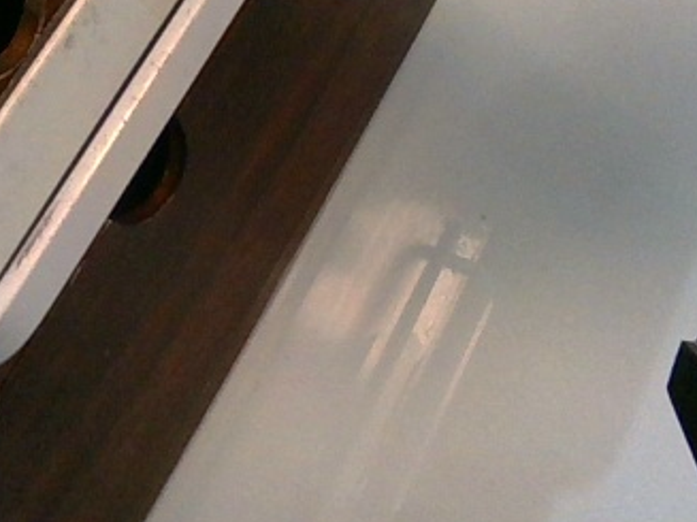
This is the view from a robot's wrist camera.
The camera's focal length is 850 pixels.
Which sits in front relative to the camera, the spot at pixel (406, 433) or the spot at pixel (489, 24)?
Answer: It's the spot at pixel (406, 433).
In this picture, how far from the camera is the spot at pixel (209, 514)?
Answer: Looks like 0.336 m.
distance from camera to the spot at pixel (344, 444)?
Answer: About 0.332 m.
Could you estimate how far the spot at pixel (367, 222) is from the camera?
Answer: Depth: 0.369 m.
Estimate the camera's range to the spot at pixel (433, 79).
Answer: I'd estimate 0.389 m.
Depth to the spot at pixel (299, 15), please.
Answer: 0.301 m.
